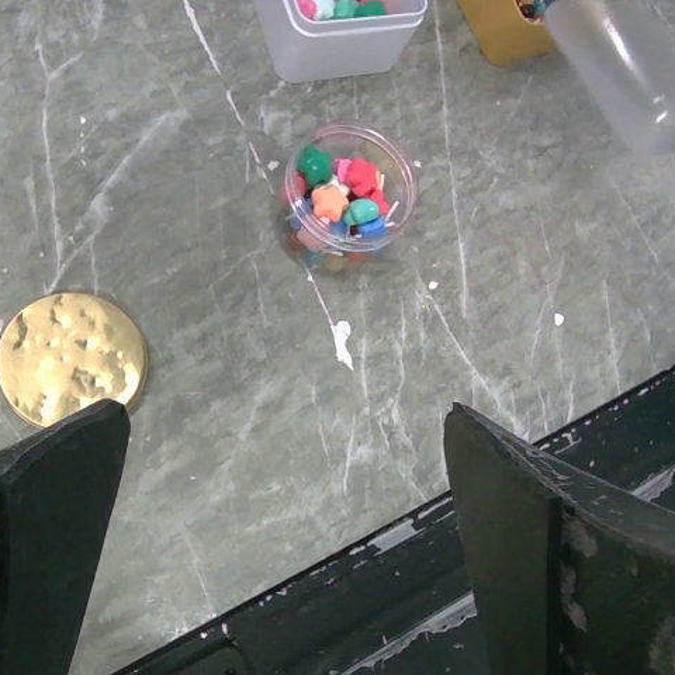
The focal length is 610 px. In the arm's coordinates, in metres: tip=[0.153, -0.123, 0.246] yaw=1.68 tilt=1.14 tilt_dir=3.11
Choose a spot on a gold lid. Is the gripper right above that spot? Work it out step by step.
Gold lid: at (71, 359)
Going straight down, the gripper lands at: (188, 455)
Error right in the picture ≈ -0.072 m
Error up in the picture ≈ 0.053 m
Picture right, in the arm's axes = (cos(yaw), sin(yaw)) = (cos(1.68), sin(1.68)) = (-0.109, 0.994)
Picture up, in the arm's axes = (-sin(yaw), cos(yaw)) = (-0.994, -0.109)
Move = error right × picture right + error up × picture up = -0.072 × (-0.109, 0.994) + 0.053 × (-0.994, -0.109) = (-0.045, -0.077) m
New position = tip + move = (0.153, -0.123) + (-0.045, -0.077) = (0.108, -0.200) m
Length of the move = √((-0.045)² + (-0.077)²) = 0.089 m
Lined up (within 0.02 m)? 0.089 ≥ 0.02, so no
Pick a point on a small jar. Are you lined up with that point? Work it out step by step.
Small jar: at (332, 242)
Going straight down, the gripper lands at: (188, 455)
Error right in the picture ≈ 0.075 m
Error up in the picture ≈ 0.128 m
Picture right, in the arm's axes = (cos(yaw), sin(yaw)) = (cos(1.68), sin(1.68)) = (-0.109, 0.994)
Picture up, in the arm's axes = (-sin(yaw), cos(yaw)) = (-0.994, -0.109)
Move = error right × picture right + error up × picture up = 0.075 × (-0.109, 0.994) + 0.128 × (-0.994, -0.109) = (-0.135, 0.061) m
New position = tip + move = (0.153, -0.123) + (-0.135, 0.061) = (0.018, -0.062) m
Length of the move = √((-0.135)² + 0.061²) = 0.148 m
Lined up (within 0.02 m)? 0.148 ≥ 0.02, so no
